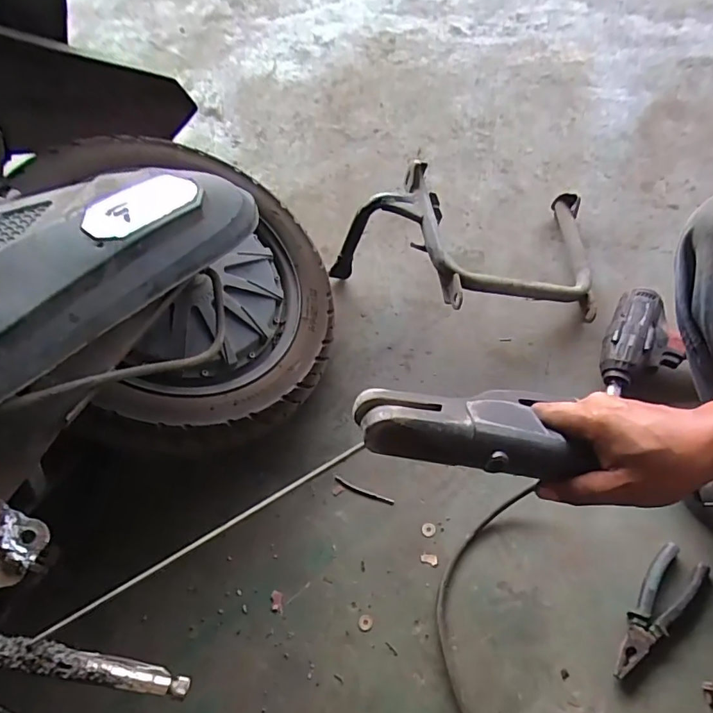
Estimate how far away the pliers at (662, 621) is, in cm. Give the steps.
Edges: (699, 563), (619, 681)
True size across the line of sight ≈ 17.3 cm
Apparent size = √((699 − 619)² + (681 − 563)²) = 143 px
Focal length ≈ 500 px
Distance from the camera = focal length × true size ÷ apparent size = 500 × 17.3 ÷ 143 = 60.5 cm
